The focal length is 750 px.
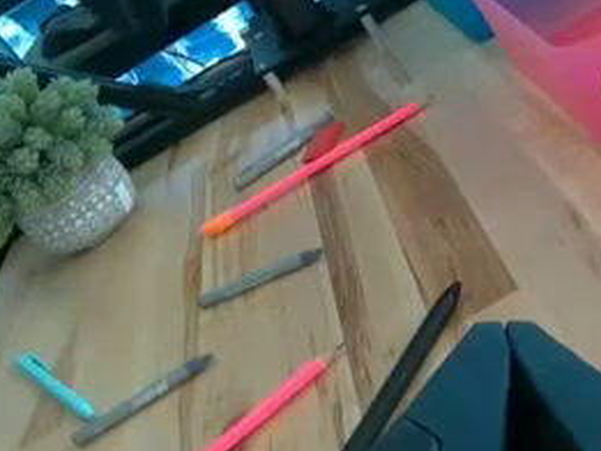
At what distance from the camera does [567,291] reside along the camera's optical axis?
312 mm

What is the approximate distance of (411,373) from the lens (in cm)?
32.8

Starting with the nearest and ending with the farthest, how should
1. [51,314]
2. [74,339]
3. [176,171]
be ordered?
[74,339]
[51,314]
[176,171]

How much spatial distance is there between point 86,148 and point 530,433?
0.584m

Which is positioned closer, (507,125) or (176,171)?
(507,125)

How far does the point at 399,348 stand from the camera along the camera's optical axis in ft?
1.141

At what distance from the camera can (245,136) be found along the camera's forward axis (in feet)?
2.239

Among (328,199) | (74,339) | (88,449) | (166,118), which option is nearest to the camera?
(88,449)

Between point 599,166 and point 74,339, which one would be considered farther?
point 74,339

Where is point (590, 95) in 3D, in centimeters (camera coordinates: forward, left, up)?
(35.3, -14.4, 6.5)

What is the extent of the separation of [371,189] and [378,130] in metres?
0.071

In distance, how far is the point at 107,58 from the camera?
1103mm

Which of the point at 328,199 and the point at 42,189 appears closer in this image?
the point at 328,199

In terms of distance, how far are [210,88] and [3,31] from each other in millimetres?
3451

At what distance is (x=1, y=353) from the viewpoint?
0.604 metres

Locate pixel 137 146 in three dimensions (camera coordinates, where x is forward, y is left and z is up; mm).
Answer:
(772, 154, 78)

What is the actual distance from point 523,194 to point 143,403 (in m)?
0.238

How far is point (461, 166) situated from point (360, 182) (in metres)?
0.078

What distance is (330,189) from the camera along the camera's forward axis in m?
0.513

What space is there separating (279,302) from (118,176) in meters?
0.278

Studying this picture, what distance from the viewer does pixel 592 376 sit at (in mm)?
81

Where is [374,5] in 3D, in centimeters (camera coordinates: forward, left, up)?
(72.9, -7.4, 21.5)

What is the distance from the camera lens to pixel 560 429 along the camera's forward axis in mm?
69
